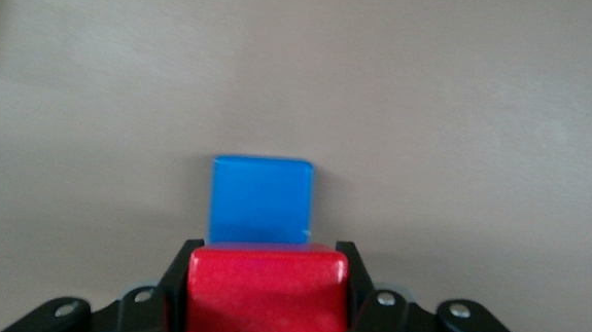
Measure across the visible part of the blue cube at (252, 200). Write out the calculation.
True size ~ 5.2 cm
Edge pixels: (210, 199), (312, 203)
Size in pixels = sqrt((312 - 210)**2 + (203 - 199)**2) = 102 px
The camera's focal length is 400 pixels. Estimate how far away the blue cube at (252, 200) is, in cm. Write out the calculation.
Distance from the camera = focal length * true size / size in pixels = 400 * 5.2 / 102 = 20.4 cm
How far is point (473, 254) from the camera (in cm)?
25.0
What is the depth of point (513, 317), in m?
0.249
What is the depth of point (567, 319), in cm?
25.0
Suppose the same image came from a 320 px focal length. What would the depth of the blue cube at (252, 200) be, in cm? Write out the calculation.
Distance from the camera = focal length * true size / size in pixels = 320 * 5.2 / 102 = 16.3 cm
